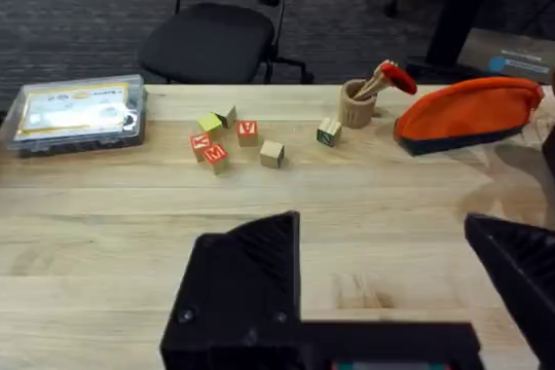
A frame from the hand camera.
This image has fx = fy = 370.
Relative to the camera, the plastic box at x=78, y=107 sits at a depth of 62 centimeters.
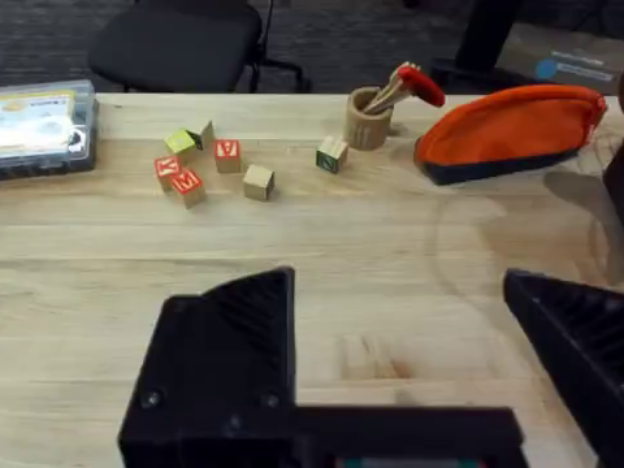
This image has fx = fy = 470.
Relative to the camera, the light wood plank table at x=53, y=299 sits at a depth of 52 centimeters.
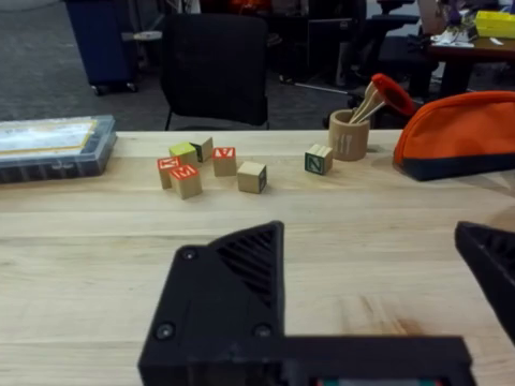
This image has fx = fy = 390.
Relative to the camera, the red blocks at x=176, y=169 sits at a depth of 51 centimeters.
